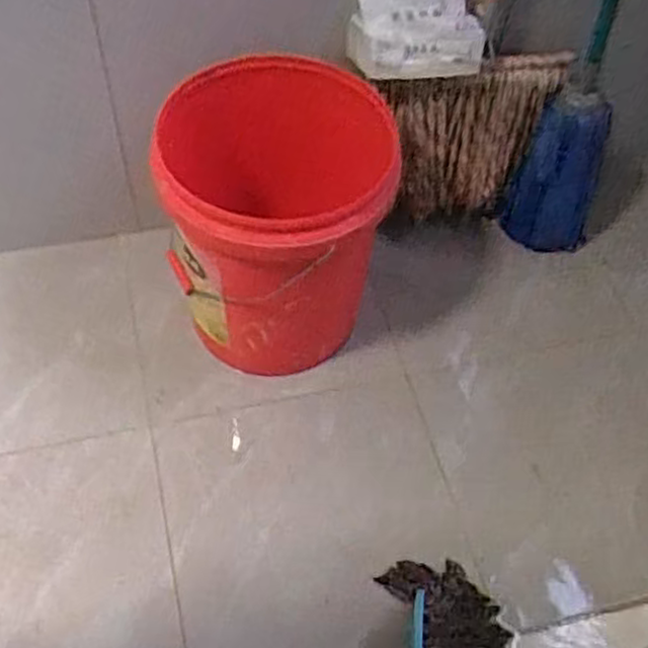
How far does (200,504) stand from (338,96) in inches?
22.45

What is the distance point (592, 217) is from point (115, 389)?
0.811 metres

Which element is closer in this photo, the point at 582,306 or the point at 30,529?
the point at 30,529

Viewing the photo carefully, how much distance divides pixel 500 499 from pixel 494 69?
595 millimetres

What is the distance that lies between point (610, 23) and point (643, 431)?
1.870 ft

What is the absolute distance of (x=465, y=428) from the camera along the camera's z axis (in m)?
1.101

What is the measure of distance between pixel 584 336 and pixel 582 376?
0.073 meters

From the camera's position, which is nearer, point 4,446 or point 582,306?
point 4,446

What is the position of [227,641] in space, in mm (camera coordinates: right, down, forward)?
(-120, 395, 939)

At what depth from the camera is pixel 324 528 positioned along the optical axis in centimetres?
103.7

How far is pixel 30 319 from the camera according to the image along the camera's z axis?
1.174m

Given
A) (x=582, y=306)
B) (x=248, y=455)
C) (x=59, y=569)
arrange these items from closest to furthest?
(x=59, y=569) < (x=248, y=455) < (x=582, y=306)

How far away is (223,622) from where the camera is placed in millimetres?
952

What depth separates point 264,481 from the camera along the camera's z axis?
1.068 m

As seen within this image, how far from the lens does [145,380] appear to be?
111.4 centimetres

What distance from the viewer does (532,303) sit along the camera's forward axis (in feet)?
4.052

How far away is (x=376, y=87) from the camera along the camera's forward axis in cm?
102.3

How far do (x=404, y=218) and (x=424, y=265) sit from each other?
0.094 m

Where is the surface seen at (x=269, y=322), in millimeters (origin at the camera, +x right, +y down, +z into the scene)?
(-73, -2, 1024)

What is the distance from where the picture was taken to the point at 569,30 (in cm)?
106.3

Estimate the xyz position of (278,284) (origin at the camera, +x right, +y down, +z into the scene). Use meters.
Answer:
(-0.055, -0.049, 0.936)

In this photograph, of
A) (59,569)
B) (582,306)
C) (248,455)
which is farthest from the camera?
(582,306)

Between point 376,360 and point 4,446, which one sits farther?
point 376,360
